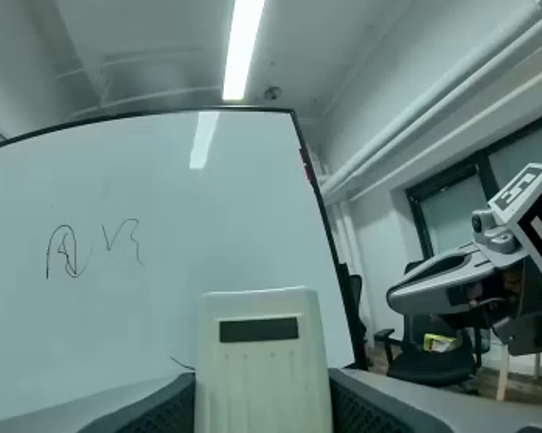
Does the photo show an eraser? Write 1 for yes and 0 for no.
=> 1
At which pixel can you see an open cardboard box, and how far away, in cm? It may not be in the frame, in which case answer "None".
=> None
